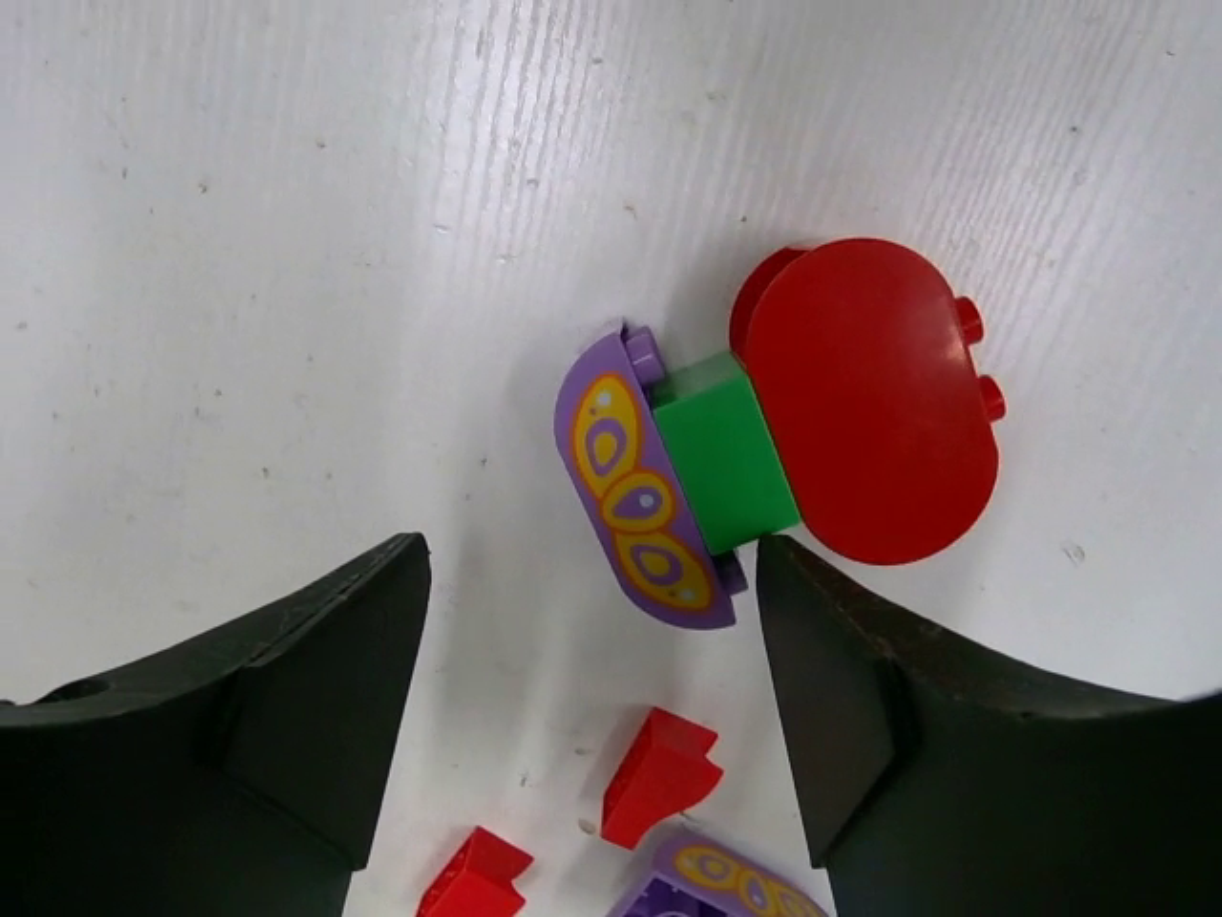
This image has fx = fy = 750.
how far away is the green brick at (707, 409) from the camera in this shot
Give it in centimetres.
13.7 cm or so.

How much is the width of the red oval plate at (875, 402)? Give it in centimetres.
Probably around 3.8 cm.

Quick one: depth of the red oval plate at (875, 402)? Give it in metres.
Around 0.136 m.

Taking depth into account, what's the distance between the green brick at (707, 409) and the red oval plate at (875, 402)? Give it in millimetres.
They're about 31 mm apart.

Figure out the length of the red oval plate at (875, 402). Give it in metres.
It measures roughly 0.063 m.

